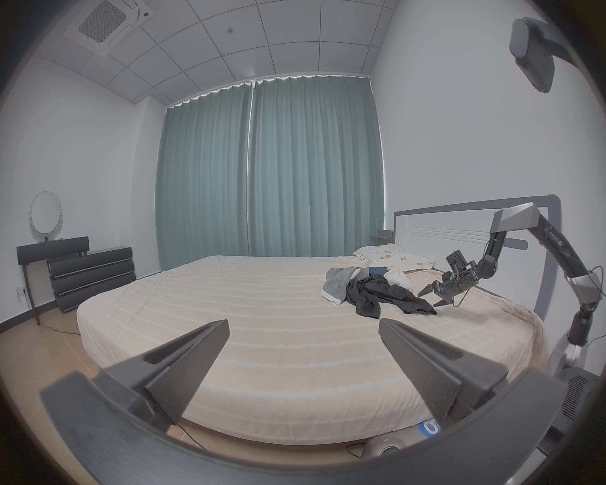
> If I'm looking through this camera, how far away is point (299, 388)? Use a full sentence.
Point (299, 388) has a depth from the camera of 0.27 metres.
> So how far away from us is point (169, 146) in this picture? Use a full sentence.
The scene depth at point (169, 146) is 1.92 metres.
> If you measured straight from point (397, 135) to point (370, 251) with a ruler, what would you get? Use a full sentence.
The segment joining point (397, 135) and point (370, 251) has a length of 1.24 metres.
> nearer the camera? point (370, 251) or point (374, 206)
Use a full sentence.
Comparing how far point (370, 251) and point (374, 206) are from the camera, the nearer is point (370, 251).
